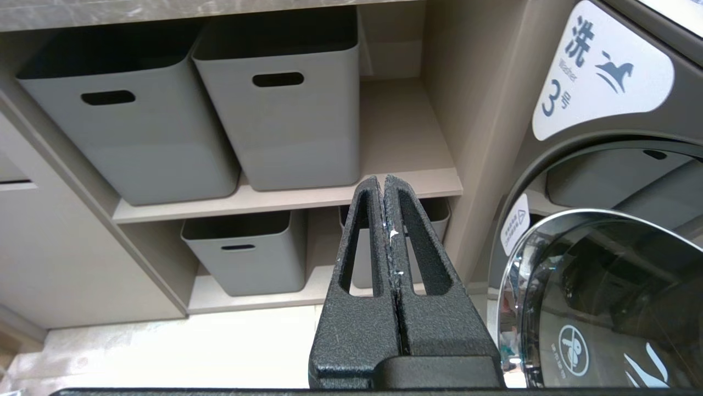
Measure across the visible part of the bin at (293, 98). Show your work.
Real size ~ 23.0 cm
Opposite edges: (214, 104), (358, 94)
Apparent size = sqrt((358 - 214)**2 + (104 - 94)**2) = 144 px
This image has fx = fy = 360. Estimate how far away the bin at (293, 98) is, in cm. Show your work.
Distance from the camera = focal length * real size / apparent size = 360 * 23.0 / 144 = 57.5 cm
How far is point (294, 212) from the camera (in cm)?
87.6
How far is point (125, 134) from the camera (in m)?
0.585
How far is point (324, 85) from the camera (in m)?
0.549
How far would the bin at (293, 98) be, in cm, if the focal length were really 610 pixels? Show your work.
Distance from the camera = focal length * real size / apparent size = 610 * 23.0 / 144 = 97.4 cm
